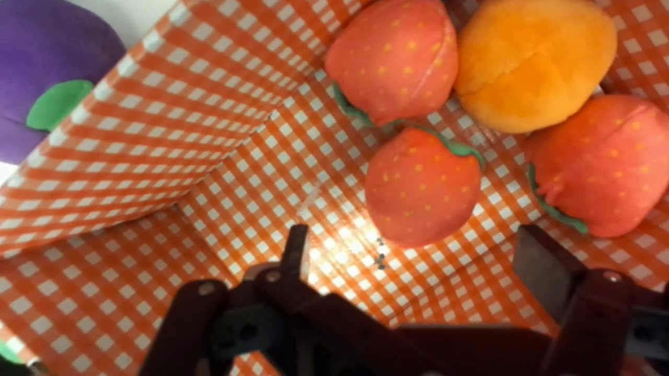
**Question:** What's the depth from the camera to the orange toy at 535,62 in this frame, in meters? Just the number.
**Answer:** 0.138

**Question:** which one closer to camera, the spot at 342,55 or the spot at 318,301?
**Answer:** spot at 318,301

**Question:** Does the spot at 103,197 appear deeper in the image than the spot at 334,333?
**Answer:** yes

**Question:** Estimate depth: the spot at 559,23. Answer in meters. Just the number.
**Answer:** 0.136

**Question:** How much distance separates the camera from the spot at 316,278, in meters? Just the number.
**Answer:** 0.220

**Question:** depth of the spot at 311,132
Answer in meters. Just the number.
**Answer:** 0.199

